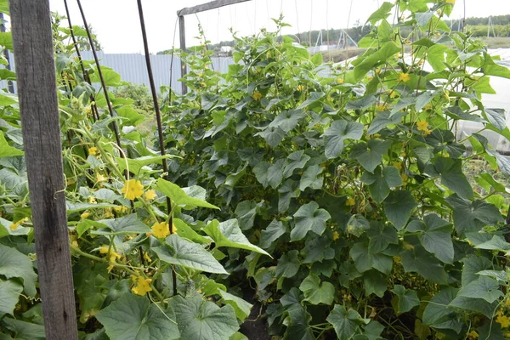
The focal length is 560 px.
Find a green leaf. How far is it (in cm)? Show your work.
Position in the image: (187, 255)
Edge pixels: (152, 247), (228, 273)
Size in pixels = √((228 − 152)² + (273 − 247)²) = 80 px
True size ≈ 15.0 cm
Depth = focal length × true size ÷ size in pixels = 560 × 15.0 ÷ 80 = 105.0 cm
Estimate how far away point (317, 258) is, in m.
1.489
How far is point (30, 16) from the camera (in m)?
0.966
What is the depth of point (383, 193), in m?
1.390
